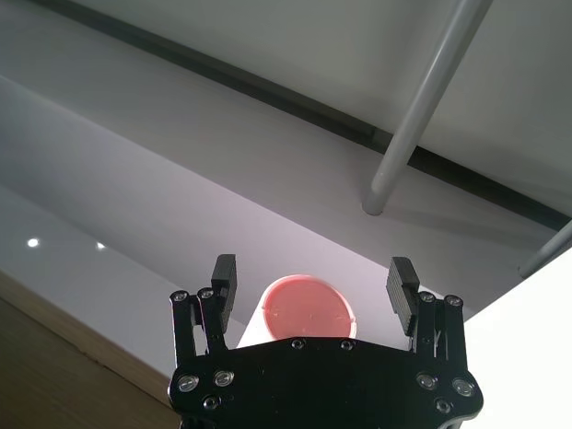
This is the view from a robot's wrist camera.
- Please compare the spot at (146,188) and the spot at (82,232) and say which is nearer to the camera.
- the spot at (146,188)
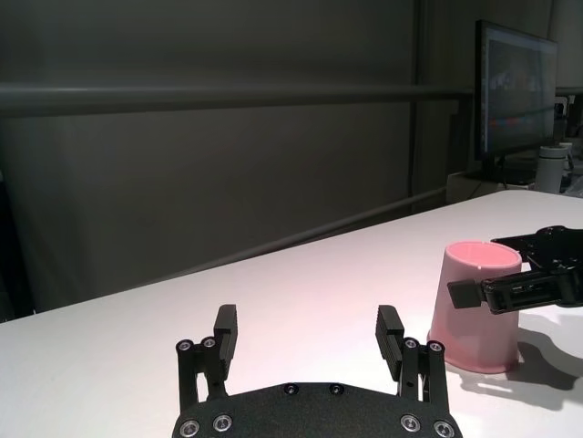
- Please compare the spot at (572,99) and the spot at (126,200) and say which is nearer to the camera.
- the spot at (126,200)
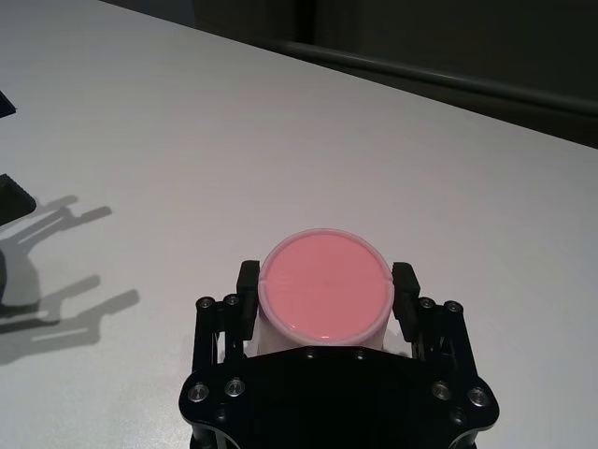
- Please compare the spot at (260,200) and the spot at (389,121) and say which is nearer to the camera.
- the spot at (260,200)
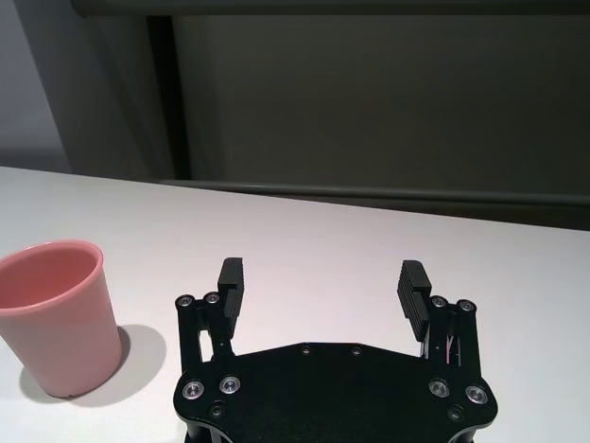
- Please compare the spot at (352,47) and the spot at (529,365) and say which is nearer to the camera.
- the spot at (529,365)
